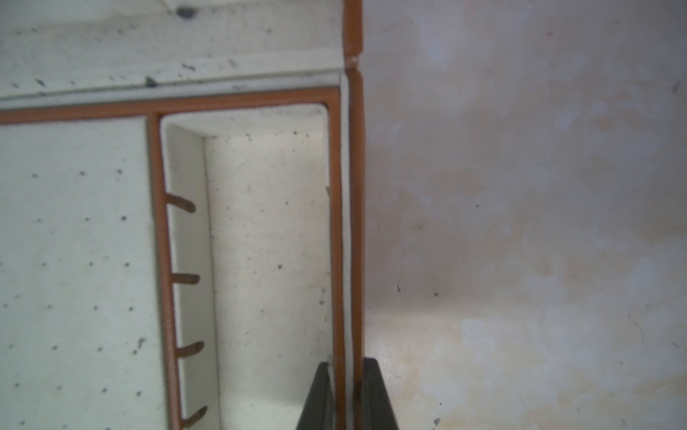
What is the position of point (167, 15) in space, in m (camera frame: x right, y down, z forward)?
(-0.050, -0.058, 0.070)

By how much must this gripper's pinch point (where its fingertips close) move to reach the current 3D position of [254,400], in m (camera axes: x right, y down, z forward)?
(-0.037, 0.016, 0.005)

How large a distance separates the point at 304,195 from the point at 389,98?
72 millimetres

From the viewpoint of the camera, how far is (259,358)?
9.9 cm

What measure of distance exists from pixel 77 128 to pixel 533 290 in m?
0.203

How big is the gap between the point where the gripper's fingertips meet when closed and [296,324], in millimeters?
24

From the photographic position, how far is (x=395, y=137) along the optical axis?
0.126 m

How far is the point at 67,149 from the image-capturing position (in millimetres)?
81

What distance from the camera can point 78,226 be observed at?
3.24 inches

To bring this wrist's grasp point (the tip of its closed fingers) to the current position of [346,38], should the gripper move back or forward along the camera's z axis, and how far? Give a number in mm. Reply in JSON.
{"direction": "back", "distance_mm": 26}

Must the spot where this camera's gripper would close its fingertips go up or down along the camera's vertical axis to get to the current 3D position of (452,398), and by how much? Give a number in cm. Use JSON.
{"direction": "down", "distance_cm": 3.8}

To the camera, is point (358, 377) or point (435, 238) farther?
point (435, 238)

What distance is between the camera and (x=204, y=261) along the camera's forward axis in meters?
0.093

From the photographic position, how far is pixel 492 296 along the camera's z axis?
0.419 feet

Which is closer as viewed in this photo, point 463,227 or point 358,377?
point 358,377

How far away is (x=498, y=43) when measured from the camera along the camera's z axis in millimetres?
116

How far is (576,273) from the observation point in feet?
0.399

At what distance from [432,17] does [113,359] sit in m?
0.191

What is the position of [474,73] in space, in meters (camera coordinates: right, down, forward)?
(0.066, -0.071, 0.118)

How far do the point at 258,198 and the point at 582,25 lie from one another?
0.164 metres

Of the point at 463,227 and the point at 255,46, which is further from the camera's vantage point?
the point at 463,227

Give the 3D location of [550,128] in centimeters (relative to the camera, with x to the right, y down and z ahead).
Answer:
(10.3, -4.6, 11.7)

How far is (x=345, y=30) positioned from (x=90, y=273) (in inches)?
4.40

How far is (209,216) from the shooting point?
0.095 m

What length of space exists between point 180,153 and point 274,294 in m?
0.058
